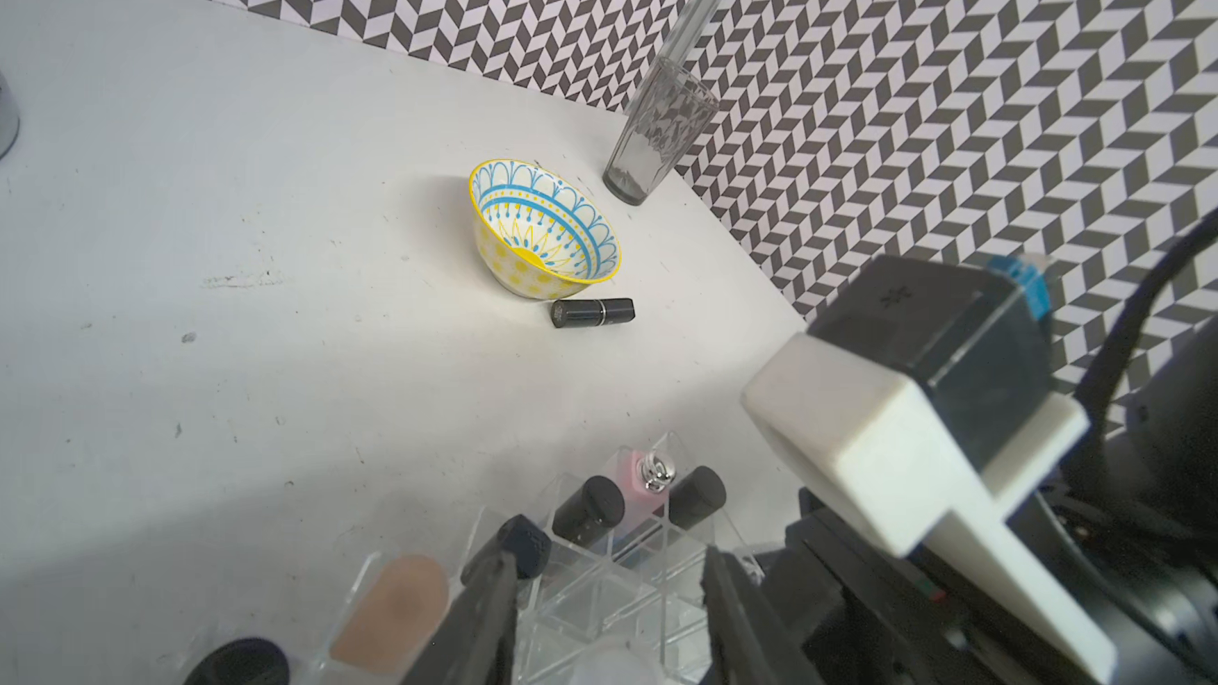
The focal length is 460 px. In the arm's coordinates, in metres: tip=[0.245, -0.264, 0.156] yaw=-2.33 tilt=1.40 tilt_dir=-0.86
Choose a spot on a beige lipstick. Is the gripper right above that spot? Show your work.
Beige lipstick: at (392, 603)
Spot straight below the gripper: below the picture
Error right in the picture: about -0.027 m
Error up in the picture: about 0.008 m
Picture right, in the arm's axes = (cos(yaw), sin(yaw)) = (cos(-2.33), sin(-2.33)) = (-0.688, -0.725)
Picture up, in the arm's axes = (-sin(yaw), cos(yaw)) = (0.725, -0.688)
Move = error right * picture right + error up * picture up = -0.027 * (-0.688, -0.725) + 0.008 * (0.725, -0.688) = (0.024, 0.014) m
Target = tip + move = (0.245, -0.264) + (0.024, 0.014) = (0.269, -0.250) m
Length of the move = sqrt(0.024^2 + 0.014^2) = 0.028 m
Lined up (within 0.02 m)? 0.028 >= 0.02, so no
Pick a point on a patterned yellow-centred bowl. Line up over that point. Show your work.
Patterned yellow-centred bowl: at (545, 233)
Spot straight below the gripper: below the picture
Error right in the picture: about 0.019 m
Error up in the picture: about 0.301 m
Picture right, in the arm's axes = (cos(yaw), sin(yaw)) = (cos(-2.33), sin(-2.33)) = (-0.688, -0.725)
Picture up, in the arm's axes = (-sin(yaw), cos(yaw)) = (0.725, -0.688)
Move = error right * picture right + error up * picture up = 0.019 * (-0.688, -0.725) + 0.301 * (0.725, -0.688) = (0.205, -0.221) m
Target = tip + move = (0.245, -0.264) + (0.205, -0.221) = (0.450, -0.485) m
Length of the move = sqrt(0.205^2 + (-0.221)^2) = 0.301 m
Lined up already (within 0.02 m)? 0.301 >= 0.02, so no
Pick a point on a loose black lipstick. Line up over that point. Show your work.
Loose black lipstick: at (592, 313)
Spot straight below the gripper: below the picture
Error right in the picture: about 0.068 m
Error up in the picture: about 0.237 m
Picture right, in the arm's axes = (cos(yaw), sin(yaw)) = (cos(-2.33), sin(-2.33)) = (-0.688, -0.725)
Picture up, in the arm's axes = (-sin(yaw), cos(yaw)) = (0.725, -0.688)
Move = error right * picture right + error up * picture up = 0.068 * (-0.688, -0.725) + 0.237 * (0.725, -0.688) = (0.125, -0.212) m
Target = tip + move = (0.245, -0.264) + (0.125, -0.212) = (0.370, -0.476) m
Length of the move = sqrt(0.125^2 + (-0.212)^2) = 0.246 m
Lined up already (within 0.02 m)? 0.246 >= 0.02, so no
